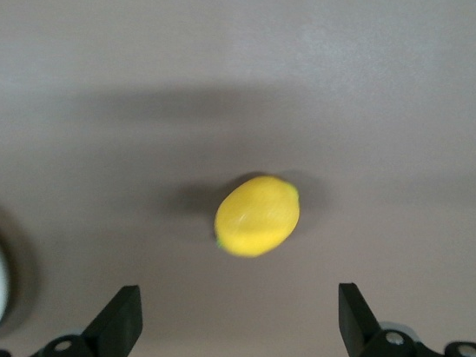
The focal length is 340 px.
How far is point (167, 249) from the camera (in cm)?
36.9
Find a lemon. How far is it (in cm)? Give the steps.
Position in the image: (257, 216)
Edges: (225, 249), (290, 184)
Apparent size = √((290 − 225)² + (249 − 184)²) = 92 px
True size ≈ 8.3 cm
Distance from the camera = focal length × true size ÷ apparent size = 340 × 8.3 ÷ 92 = 30.7 cm
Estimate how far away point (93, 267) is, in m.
0.376
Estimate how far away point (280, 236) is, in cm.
29.8
